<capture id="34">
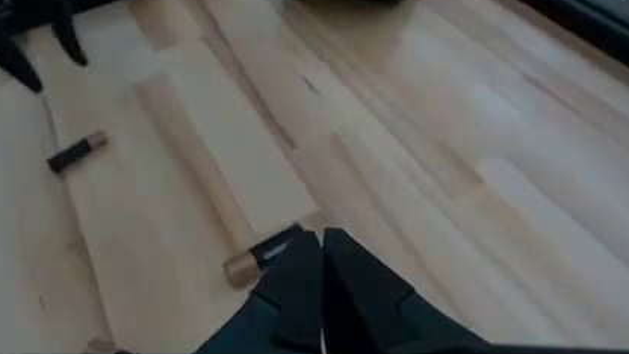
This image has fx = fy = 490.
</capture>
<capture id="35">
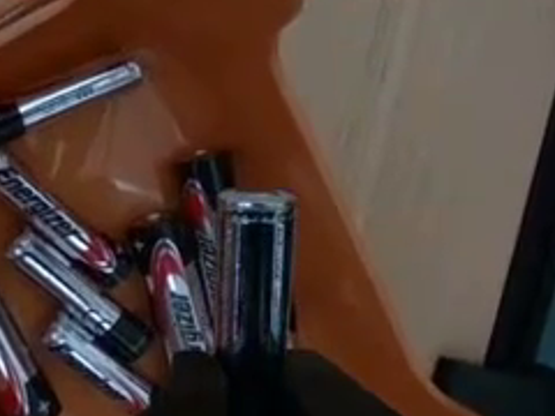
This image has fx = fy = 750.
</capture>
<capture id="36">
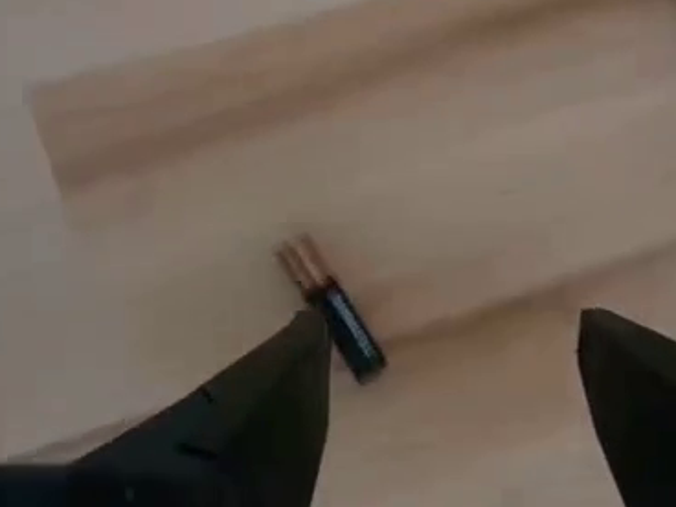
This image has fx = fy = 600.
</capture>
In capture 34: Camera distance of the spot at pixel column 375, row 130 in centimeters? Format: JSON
{"estimate_cm": 33.9}
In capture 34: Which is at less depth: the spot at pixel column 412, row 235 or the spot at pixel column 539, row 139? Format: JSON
{"estimate": "spot at pixel column 412, row 235"}
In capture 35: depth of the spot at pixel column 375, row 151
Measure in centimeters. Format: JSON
{"estimate_cm": 22.3}
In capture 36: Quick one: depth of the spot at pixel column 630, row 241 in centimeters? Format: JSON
{"estimate_cm": 17.1}
